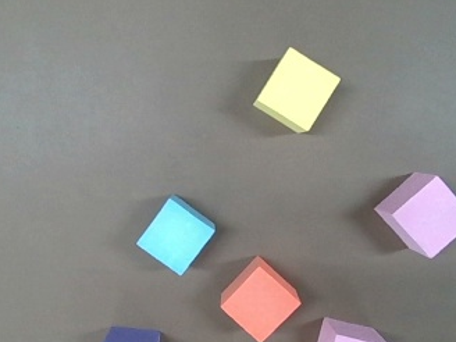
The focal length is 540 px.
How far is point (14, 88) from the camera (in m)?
0.61
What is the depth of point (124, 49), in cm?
59.9
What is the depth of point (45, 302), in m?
0.65
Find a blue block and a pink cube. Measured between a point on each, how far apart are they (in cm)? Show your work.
Blue block: at (180, 231), depth ≈ 56.7 cm
Pink cube: at (420, 210), depth ≈ 54.7 cm
Difference across the image ≈ 24.6 cm
Depth difference = 56.7 − 54.7 = 2.0 cm
Distance = √(difference across the image² + depth difference²) = √(24.6² + 2.0²) = 24.7 cm
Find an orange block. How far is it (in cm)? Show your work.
Pixel: (260, 300)
Edges: (238, 322), (281, 276)
Apparent span = √((281 − 238)² + (322 − 276)²) = 63 px
Physical span ≈ 6.7 cm
Depth = focal length × physical span ÷ apparent span = 540 × 6.7 ÷ 63 = 57.4 cm
